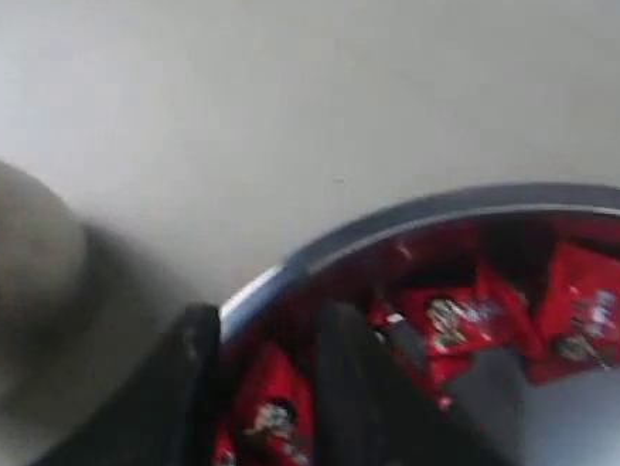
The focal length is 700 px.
Camera view: the cup at x=21, y=268 left or right of the gripper?
1: right
2: left
Answer:
2
if the hand moves 10 cm straight ahead, does it still fall short of the cup at x=21, y=268
1: No
2: Yes
Answer:
1
